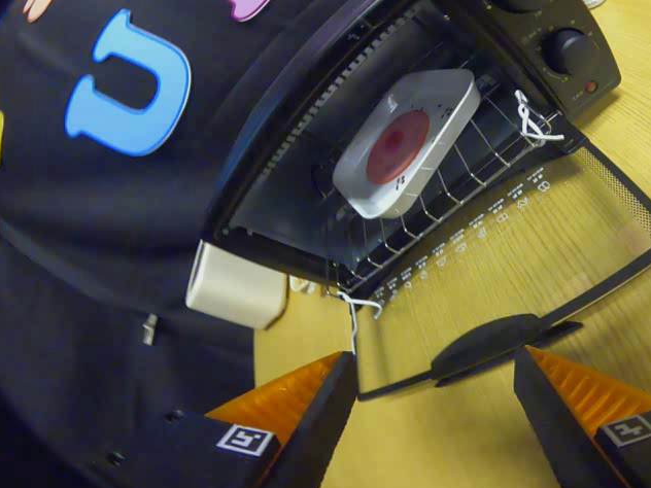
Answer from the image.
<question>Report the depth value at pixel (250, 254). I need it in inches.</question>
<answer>Around 11.7 in.</answer>
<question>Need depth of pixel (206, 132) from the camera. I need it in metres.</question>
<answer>0.655 m, roughly.</answer>
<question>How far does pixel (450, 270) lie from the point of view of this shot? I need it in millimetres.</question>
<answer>I'd say 273 mm.</answer>
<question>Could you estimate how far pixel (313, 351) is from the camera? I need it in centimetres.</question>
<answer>Maybe 43.1 cm.</answer>
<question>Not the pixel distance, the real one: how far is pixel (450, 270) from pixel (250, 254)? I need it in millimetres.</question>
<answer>roughly 175 mm</answer>
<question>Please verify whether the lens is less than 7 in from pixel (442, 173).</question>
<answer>no</answer>
